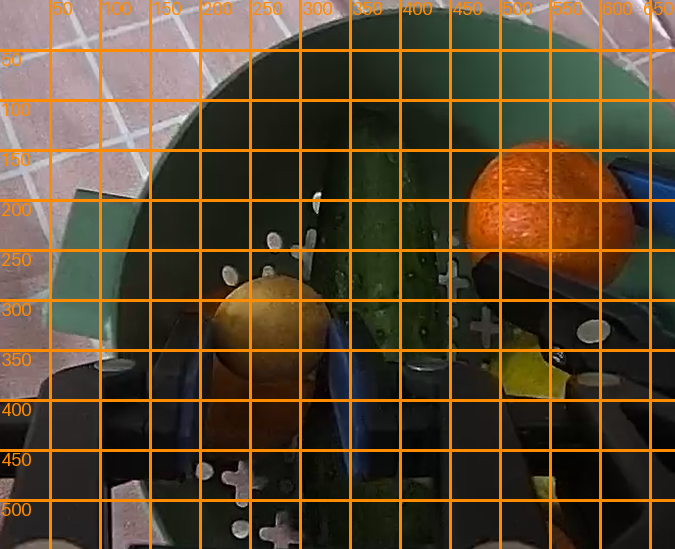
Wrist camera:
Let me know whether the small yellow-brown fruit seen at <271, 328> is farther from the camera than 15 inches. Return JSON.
{"value": false}

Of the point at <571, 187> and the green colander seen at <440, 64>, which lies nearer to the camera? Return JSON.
{"value": "point at <571, 187>"}

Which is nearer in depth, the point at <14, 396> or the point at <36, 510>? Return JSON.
{"value": "point at <36, 510>"}

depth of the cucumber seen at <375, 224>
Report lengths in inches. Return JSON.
{"value_in": 8.7}

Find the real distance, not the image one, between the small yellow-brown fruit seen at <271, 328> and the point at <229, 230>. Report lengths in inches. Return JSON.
{"value_in": 2.7}

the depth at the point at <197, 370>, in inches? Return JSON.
{"value_in": 4.8}

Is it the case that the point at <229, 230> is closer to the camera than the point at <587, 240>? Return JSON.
{"value": false}

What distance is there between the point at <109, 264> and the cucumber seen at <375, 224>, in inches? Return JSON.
{"value_in": 3.3}

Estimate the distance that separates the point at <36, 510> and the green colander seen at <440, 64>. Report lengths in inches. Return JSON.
{"value_in": 7.6}

